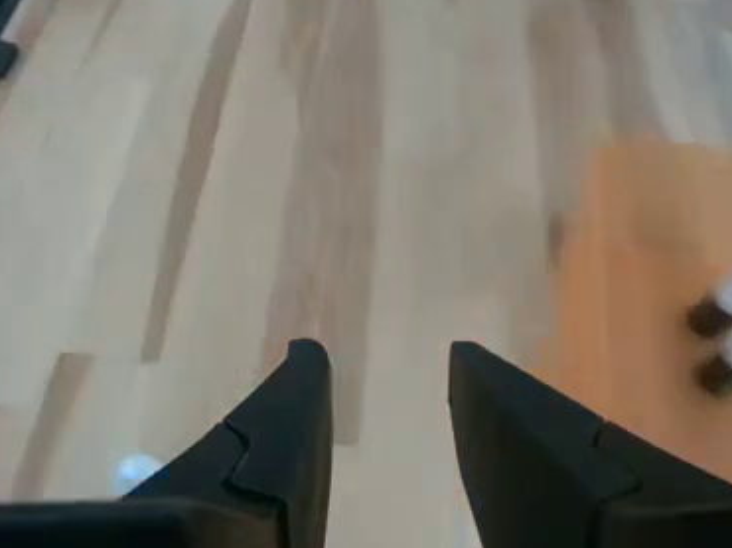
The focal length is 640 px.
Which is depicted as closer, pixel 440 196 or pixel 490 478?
pixel 490 478

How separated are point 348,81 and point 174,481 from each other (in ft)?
1.098

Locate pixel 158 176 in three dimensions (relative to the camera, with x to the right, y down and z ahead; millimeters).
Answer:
(-106, -50, 321)

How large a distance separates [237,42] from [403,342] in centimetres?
21.2

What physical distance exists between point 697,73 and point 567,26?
0.085 meters

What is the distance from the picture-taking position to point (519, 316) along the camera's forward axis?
0.998 feet

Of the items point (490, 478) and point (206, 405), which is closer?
point (490, 478)

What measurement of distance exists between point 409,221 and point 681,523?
11.00 inches

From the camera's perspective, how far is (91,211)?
1.004 feet

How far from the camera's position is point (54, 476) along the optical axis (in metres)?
0.245

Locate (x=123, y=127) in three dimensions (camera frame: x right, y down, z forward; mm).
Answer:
(-131, -79, 335)

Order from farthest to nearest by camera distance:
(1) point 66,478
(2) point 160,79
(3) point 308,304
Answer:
1. (2) point 160,79
2. (3) point 308,304
3. (1) point 66,478

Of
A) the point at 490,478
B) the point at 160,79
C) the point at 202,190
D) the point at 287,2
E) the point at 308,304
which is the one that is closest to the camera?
the point at 490,478

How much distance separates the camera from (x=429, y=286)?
0.307 metres

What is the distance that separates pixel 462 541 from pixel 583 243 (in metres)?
0.159

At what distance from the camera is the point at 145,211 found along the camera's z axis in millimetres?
310

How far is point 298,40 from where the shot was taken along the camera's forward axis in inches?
15.09

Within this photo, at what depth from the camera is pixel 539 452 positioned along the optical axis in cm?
7.1

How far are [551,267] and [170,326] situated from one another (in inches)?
7.23

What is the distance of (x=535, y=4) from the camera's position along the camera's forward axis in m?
0.424

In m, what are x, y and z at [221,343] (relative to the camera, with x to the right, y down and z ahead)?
(-0.064, 0.031, 0.280)

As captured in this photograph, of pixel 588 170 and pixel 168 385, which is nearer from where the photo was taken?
pixel 168 385

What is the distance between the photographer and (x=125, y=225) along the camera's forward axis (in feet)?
0.999
